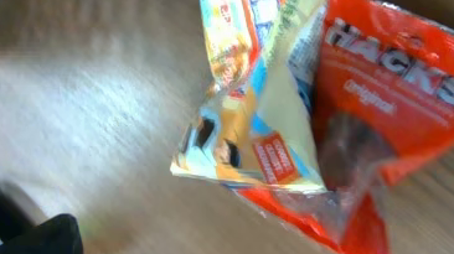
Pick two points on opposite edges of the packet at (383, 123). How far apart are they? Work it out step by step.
Real size ≈ 14.2 cm
Opposite edges: (327, 246), (430, 21)
Size in the image = sqrt((430 - 327)^2 + (246 - 21)^2) = 247 px
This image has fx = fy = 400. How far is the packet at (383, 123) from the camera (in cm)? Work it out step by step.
Depth = focal length * real size / size in the image = 400 * 14.2 / 247 = 23.0 cm
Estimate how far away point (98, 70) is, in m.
0.373
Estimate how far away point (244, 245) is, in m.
0.324
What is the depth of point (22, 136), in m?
0.436
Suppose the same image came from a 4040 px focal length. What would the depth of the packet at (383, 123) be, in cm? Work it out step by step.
Depth = focal length * real size / size in the image = 4040 * 14.2 / 247 = 232.3 cm
